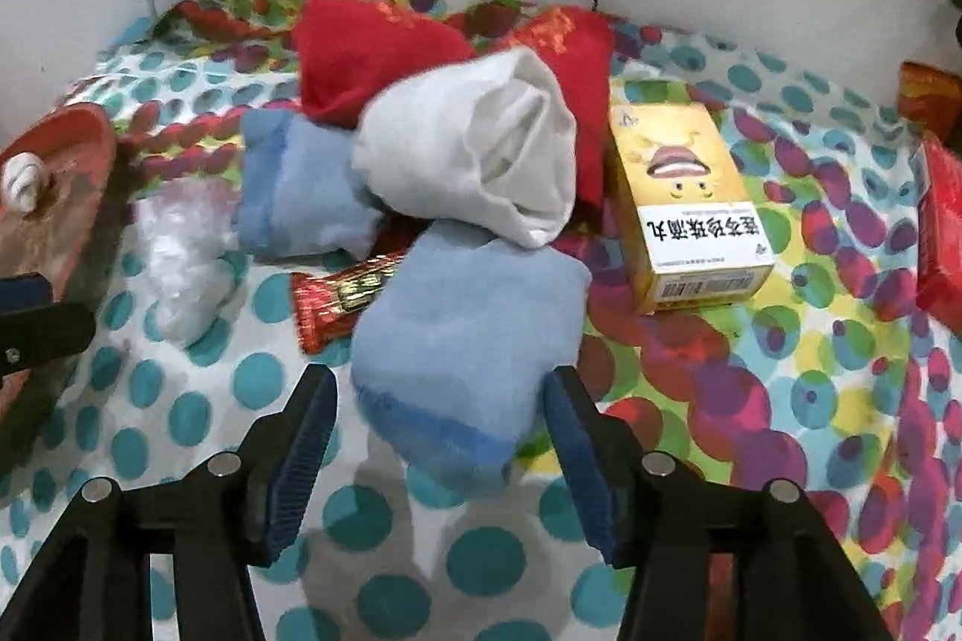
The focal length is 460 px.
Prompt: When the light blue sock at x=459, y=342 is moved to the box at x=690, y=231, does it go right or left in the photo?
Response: right

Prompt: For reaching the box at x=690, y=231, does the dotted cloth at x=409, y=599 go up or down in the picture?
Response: up

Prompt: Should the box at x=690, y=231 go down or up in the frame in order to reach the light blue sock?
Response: down

